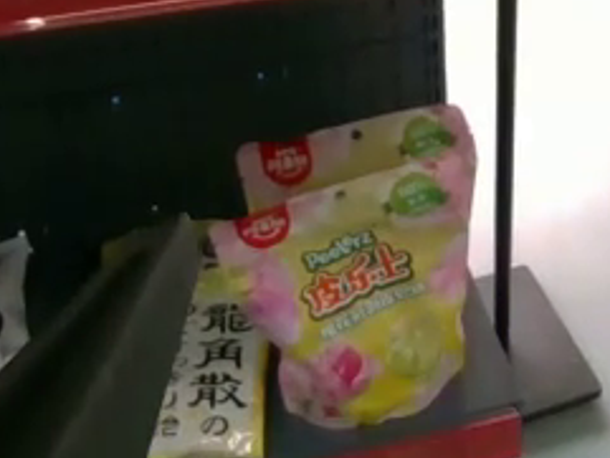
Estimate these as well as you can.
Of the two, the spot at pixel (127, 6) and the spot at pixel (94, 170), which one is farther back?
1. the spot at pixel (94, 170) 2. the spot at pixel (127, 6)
1
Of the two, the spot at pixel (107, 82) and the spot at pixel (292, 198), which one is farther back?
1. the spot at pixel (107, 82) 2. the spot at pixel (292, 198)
1
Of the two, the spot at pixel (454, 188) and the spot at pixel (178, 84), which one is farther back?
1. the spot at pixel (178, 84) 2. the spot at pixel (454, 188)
1
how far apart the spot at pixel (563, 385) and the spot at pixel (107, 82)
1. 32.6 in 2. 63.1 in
1
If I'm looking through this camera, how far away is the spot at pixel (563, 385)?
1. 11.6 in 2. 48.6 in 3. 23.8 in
2
